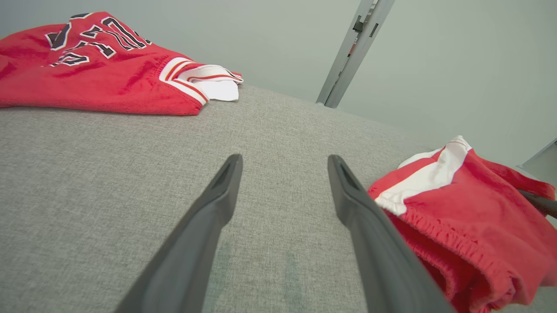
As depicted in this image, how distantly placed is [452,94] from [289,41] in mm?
558

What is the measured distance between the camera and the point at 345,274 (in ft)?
0.514

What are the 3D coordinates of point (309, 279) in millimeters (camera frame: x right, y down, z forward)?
(22, 92, 148)

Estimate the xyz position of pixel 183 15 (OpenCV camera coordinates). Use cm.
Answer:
(-24.3, -34.3, 52.8)

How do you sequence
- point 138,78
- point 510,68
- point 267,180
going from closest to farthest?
point 267,180
point 138,78
point 510,68

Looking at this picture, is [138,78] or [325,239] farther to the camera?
[138,78]

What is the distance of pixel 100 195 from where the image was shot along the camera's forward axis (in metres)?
0.147

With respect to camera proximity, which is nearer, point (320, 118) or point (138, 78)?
point (138, 78)

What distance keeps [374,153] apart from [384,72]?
1.481 feet

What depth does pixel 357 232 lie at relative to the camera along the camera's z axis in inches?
2.84

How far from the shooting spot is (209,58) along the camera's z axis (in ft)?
1.961

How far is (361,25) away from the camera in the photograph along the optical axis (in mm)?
552

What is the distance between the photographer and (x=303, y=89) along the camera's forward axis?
26.08 inches

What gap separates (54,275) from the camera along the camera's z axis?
0.110m

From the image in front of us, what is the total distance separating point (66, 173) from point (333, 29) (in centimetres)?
60.7

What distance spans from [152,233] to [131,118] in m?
0.130

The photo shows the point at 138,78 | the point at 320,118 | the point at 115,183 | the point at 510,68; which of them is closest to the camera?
the point at 115,183

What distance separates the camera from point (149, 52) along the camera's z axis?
0.921 ft

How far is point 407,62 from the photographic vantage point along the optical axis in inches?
23.98

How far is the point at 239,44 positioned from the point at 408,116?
1.967 feet

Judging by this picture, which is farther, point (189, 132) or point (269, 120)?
point (269, 120)

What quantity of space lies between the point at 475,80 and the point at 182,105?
844 mm

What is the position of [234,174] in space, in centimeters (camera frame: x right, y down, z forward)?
(-1.9, 1.1, 9.1)
